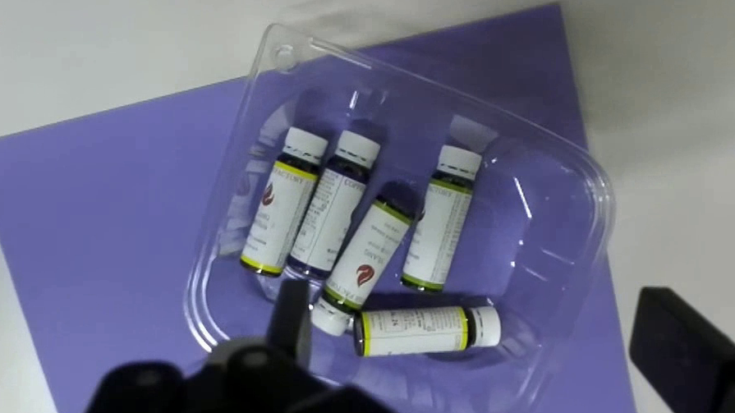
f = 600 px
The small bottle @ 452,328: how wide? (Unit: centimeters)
2.4 centimeters.
